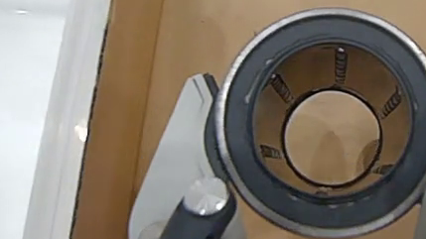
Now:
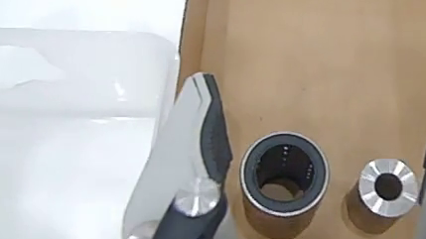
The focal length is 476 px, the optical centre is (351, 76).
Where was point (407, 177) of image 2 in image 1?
out of view
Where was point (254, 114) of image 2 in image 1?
[245, 19]
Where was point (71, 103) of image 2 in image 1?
out of view
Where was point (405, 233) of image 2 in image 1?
out of view
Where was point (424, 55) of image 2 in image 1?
out of view
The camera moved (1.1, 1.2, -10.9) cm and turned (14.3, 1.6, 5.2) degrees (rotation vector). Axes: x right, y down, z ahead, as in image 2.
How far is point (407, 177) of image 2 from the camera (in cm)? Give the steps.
Match in image 1: out of view, so can't triangulate
Depth by eye ≈ 30.4 cm
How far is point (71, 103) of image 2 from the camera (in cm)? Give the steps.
Match in image 1: out of view, so can't triangulate
Depth by eye ≈ 33.3 cm
